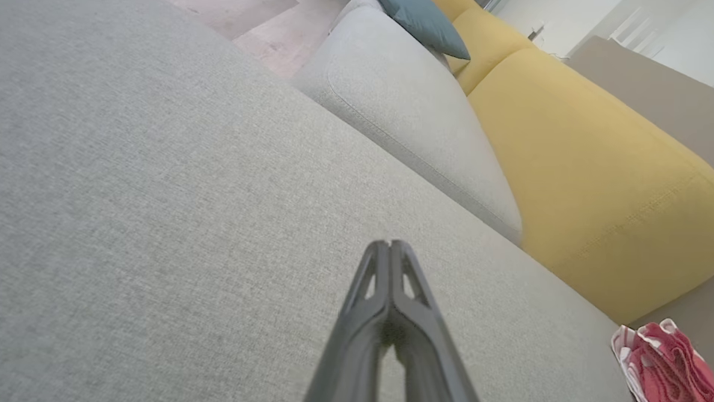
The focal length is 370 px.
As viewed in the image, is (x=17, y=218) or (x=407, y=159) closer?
(x=17, y=218)

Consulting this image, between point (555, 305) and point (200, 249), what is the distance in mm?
429

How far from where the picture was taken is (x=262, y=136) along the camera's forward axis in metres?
0.314

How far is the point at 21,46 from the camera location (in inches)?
9.37

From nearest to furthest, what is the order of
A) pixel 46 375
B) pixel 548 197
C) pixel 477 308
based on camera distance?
pixel 46 375 → pixel 477 308 → pixel 548 197

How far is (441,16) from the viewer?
1.765m

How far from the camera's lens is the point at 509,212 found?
2.531 ft

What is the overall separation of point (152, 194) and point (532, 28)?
2592 mm

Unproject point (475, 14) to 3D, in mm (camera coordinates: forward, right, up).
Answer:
(2311, 754, 1186)

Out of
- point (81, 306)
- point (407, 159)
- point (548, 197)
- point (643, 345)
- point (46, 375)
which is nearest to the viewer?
point (46, 375)

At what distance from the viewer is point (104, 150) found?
215mm

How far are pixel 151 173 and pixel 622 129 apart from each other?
0.931 metres

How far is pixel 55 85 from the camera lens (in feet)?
0.755

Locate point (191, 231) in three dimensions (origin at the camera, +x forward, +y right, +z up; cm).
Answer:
(21.0, -9.2, -1.7)

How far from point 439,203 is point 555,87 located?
0.905m

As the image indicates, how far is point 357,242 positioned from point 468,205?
0.484 meters

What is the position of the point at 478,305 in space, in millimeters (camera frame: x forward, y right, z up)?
(328, 113, -97)

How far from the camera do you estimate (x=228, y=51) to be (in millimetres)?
411

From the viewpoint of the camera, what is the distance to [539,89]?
1.167 meters

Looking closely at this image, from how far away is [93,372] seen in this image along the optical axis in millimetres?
145

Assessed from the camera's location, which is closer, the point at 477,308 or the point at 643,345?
the point at 477,308

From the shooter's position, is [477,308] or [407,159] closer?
[477,308]

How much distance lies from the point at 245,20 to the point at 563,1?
181.0 centimetres
